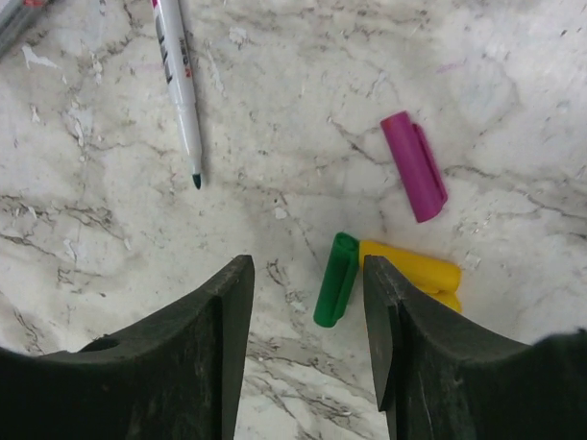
**Question:** To put the green-tip pen at (x=176, y=75) at the magenta cap at (x=413, y=164), which way in the frame must it move? Answer with up or down.
**Answer:** down

**Question:** gripper needs to line up with the green cap at (x=336, y=279). which way should it move sideways, left or right?
**Answer:** right

**Question:** Toward the green-tip pen at (x=176, y=75): must the green cap at (x=336, y=279) shift left or right in the frame?
**Answer:** left

**Question:** right or left: where does the yellow cap at (x=410, y=264) have to go to get to the orange-end pen at (x=10, y=25)?
**Answer:** left

**Question:** If I jog the gripper right, will it be heading toward the magenta cap at (x=413, y=164)?
**Answer:** yep

**Question:** Picture-wise, does getting the green cap at (x=336, y=279) to the green-tip pen at (x=176, y=75) require moving it down or up?
**Answer:** up

**Question:** On screen, is the green cap at (x=336, y=279) positioned down or up compared with the orange-end pen at (x=10, y=25)?
**Answer:** down

